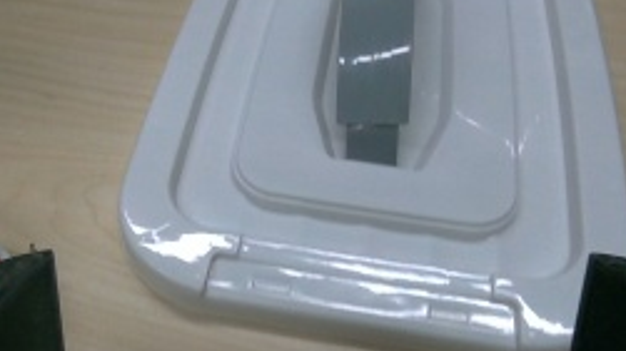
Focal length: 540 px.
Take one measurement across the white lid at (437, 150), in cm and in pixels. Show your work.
Actual span ≈ 17.1 cm
Endpoints: (135, 150), (619, 150)
Span in the image = 619 − 135 = 484 px
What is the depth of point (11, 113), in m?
0.218
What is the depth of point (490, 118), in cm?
20.1
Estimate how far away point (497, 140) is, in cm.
19.5
